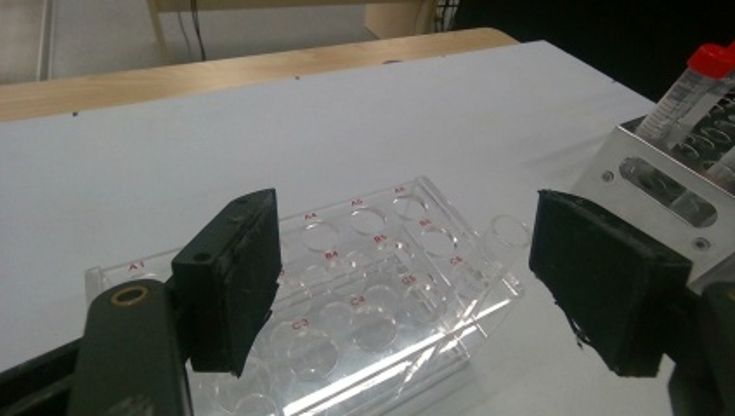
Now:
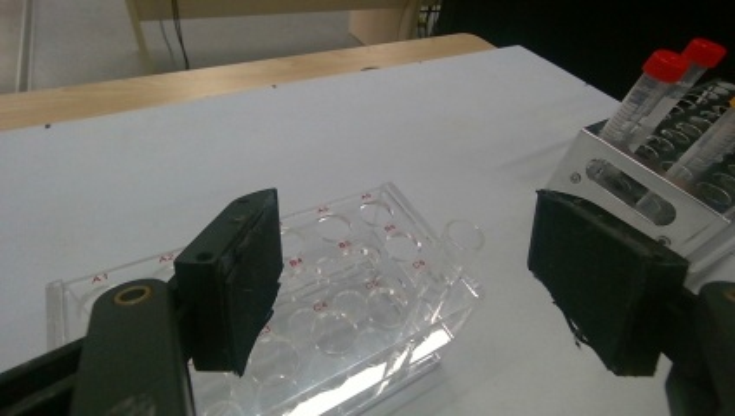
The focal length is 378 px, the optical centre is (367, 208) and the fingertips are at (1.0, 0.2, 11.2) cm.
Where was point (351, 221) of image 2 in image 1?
[385, 214]
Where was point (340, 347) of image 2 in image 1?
[370, 342]
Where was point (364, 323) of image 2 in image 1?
[399, 318]
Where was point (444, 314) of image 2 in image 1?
[480, 311]
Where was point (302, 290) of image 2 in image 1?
[335, 283]
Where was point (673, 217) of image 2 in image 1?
[714, 218]
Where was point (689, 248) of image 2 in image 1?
[730, 250]
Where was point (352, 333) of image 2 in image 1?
[385, 328]
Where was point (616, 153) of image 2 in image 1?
[653, 151]
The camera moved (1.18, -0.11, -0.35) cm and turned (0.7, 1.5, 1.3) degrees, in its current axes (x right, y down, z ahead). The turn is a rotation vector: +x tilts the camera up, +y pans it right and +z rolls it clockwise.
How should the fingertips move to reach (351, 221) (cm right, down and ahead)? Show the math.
In image 1: (385, 214)
Lens distortion: small
Without the rotation = (385, 214) rotated by (-0.7, -1.5, -1.3) degrees = (375, 218)
Parallax in x = 375 - 351 = 24 px
Pixels from centre = 375 - 367 = 8 px
Depth = (focal length * move right - pixels from centre * move ahead) / parallax = (378 * 1.18 - 8 * (-0.35)) / 24 = (446.04 - (-2.8)) / 24 = 448.84 / 24 = 18.7 cm
Right of the camera = (x - centre x) * depth / focal length = (351 - 367) * 18.7 / 378 = -0.8 cm
Down from the camera = (y - centre y) * depth / focal length = (221 - 208) * 18.7 / 378 = 0.6 cm
From the fingertips = (right, down, depth) - fingertips = (-0.8, 0.6, 18.7) - (1.0, 0.2, 11.2) = (-1.8, 0.4, 7.5) cm
Between the fingers? no
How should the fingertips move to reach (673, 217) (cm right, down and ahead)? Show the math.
In image 1: (714, 218)
Lens distortion: small
Without the rotation = (714, 218) rotated by (-0.7, -1.5, -1.3) degrees = (696, 215)
Parallax in x = 696 - 673 = 23 px
Pixels from centre = 696 - 367 = 329 px
Depth = (focal length * move right - pixels from centre * move ahead) / parallax = (378 * 1.18 - 329 * (-0.35)) / 23 = (446.04 - (-115.15)) / 23 = 561.19 / 23 = 24.4 cm
Right of the camera: about 20.0 cm
Down from the camera: about 0.6 cm
From the fingertips = (right, down, depth) - fingertips = (20.0, 0.6, 24.4) - (1.0, 0.2, 11.2) = (19.0, 0.4, 13.2) cm
Between the fingers? no
